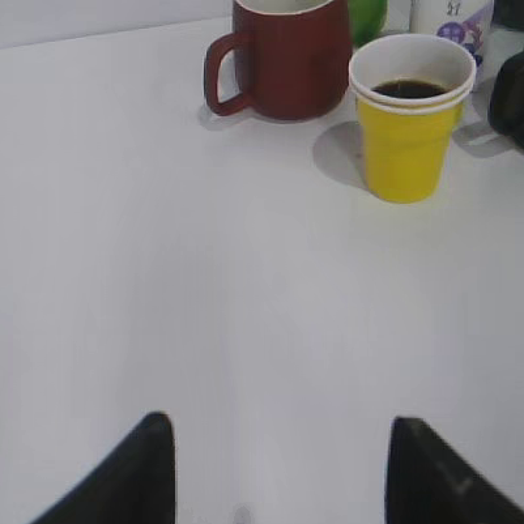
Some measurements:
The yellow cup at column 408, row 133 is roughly 5.8 centimeters across.
